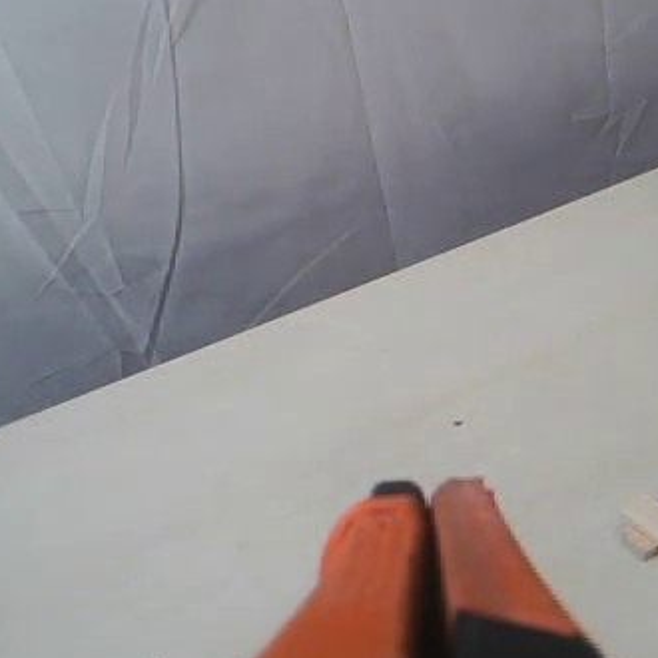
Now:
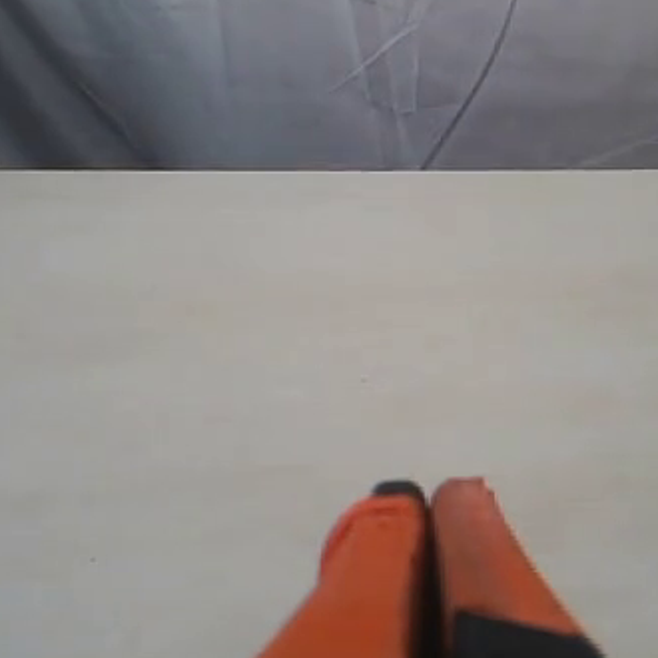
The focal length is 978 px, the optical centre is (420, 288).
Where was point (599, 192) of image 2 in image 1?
[317, 331]
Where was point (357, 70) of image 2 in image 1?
[54, 274]
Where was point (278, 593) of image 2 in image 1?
out of view
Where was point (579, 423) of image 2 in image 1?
hidden
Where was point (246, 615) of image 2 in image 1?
out of view
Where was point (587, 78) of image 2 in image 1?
[274, 205]
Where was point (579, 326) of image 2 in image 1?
[334, 504]
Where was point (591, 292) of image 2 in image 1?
[336, 458]
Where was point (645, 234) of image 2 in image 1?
[367, 368]
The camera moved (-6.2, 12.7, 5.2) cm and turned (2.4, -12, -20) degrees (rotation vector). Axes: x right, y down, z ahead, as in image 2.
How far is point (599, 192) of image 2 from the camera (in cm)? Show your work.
In image 1: (317, 331)
Lens distortion: small
Without the rotation = (317, 331) rotated by (-2.4, 12, 20) degrees = (503, 369)
Parallax in y = 369 - 192 = 177 px
Pixels from centre = 369 - 288 = 81 px
Depth = (focal length * move down - pixels from centre * move ahead) / parallax = (978 * 12.7 - 81 * 5.2) / 177 = (12420.6 - 421.2) / 177 = 11999.4 / 177 = 67.8 cm
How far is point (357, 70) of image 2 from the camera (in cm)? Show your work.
In image 1: (54, 274)
Lens distortion: small
Without the rotation = (54, 274) rotated by (-2.4, 12, 20) degrees = (288, 231)
Parallax in y = 231 - 70 = 161 px
Pixels from centre = 231 - 288 = -57 px
Depth = (focal length * move down - pixels from centre * move ahead) / parallax = (978 * 12.7 - (-57) * 5.2) / 161 = (12420.6 - (-296.4)) / 161 = 12717 / 161 = 79.0 cm
